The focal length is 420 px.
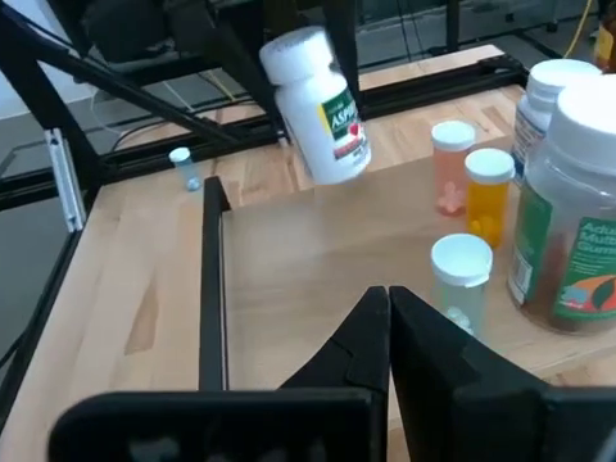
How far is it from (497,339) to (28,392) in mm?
452

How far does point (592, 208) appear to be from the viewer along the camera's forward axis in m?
0.147

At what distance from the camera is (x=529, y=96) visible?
9.53 inches

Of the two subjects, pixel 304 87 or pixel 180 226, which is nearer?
pixel 304 87

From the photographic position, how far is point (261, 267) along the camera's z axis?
0.285 meters

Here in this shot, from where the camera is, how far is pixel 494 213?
233mm

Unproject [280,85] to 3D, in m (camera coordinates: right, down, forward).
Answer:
(-0.015, -0.082, 0.235)

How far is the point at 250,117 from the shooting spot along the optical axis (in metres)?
0.736

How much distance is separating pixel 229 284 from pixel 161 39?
0.149 meters

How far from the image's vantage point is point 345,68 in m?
0.262

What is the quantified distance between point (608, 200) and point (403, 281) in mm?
127

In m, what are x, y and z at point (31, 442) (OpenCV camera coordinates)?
(-0.246, 0.190, 0.398)

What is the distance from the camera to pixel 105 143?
0.797 meters

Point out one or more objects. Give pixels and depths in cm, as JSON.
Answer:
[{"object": "bottle", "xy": [316, 103], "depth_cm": 23.3}]

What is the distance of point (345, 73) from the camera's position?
0.263 meters

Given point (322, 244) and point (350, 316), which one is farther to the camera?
point (322, 244)

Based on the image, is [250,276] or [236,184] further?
[236,184]

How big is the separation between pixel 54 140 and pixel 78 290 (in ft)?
0.846
